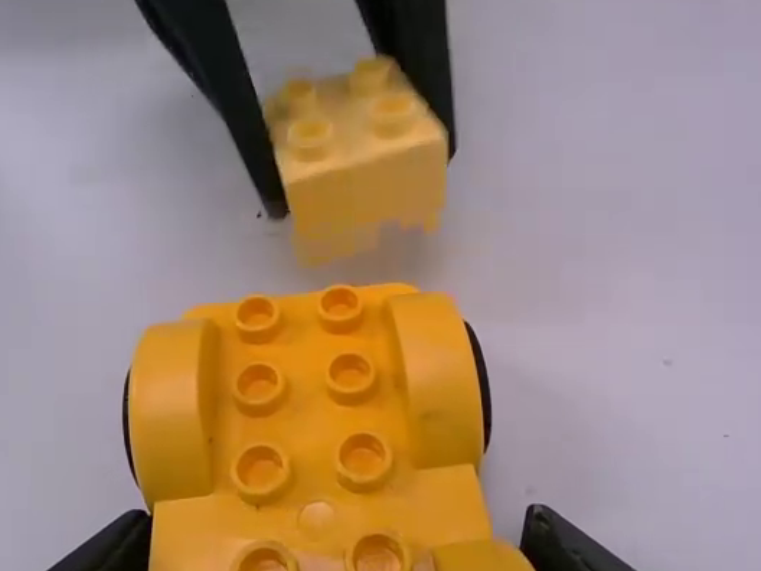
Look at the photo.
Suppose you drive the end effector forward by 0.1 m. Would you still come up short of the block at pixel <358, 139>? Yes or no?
no
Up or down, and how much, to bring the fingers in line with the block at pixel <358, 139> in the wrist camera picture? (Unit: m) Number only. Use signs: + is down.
-0.058
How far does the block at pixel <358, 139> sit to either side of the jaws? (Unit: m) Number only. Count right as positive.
+0.004
